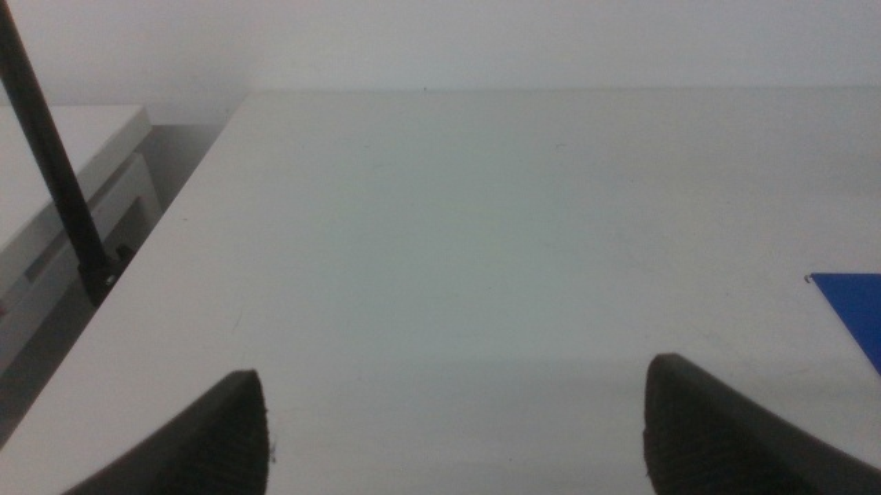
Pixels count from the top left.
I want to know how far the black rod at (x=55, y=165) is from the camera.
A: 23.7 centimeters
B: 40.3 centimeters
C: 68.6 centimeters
B
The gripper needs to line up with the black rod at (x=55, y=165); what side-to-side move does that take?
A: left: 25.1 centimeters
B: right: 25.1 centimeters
A
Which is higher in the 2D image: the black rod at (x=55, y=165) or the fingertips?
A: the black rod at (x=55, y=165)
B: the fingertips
A
